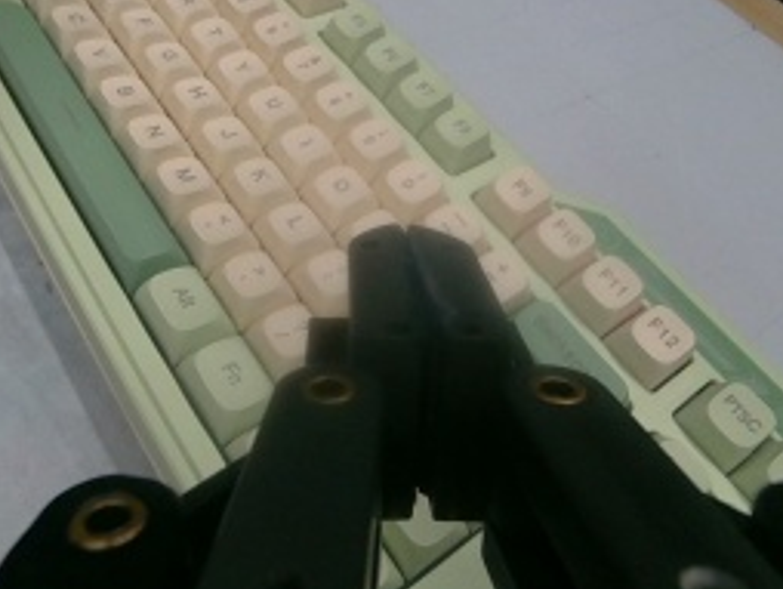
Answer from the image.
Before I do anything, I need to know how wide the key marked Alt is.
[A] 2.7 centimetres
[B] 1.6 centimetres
B
